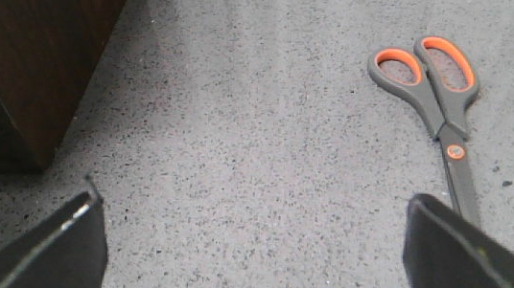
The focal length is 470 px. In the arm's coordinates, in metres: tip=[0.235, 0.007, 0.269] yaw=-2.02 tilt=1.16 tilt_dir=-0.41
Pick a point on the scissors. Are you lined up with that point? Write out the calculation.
Scissors: at (440, 102)
Going straight down, the gripper lands: below the image
Offset right in the image ≈ 0.117 m
Offset up in the image ≈ 0.175 m
Image right, in the arm's axes = (cos(yaw), sin(yaw)) = (cos(-2.02), sin(-2.02)) = (-0.434, -0.901)
Image up, in the arm's axes = (-sin(yaw), cos(yaw)) = (0.901, -0.434)
Move = offset right * image right + offset up * image up = 0.117 * (-0.434, -0.901) + 0.175 * (0.901, -0.434) = (0.107, -0.181) m
New position = tip + move = (0.235, 0.007) + (0.107, -0.181) = (0.342, -0.174) m
Length of the move = sqrt(0.107^2 + (-0.181)^2) = 0.210 m
Lined up (within 0.02 m)? 0.210 >= 0.02, so no
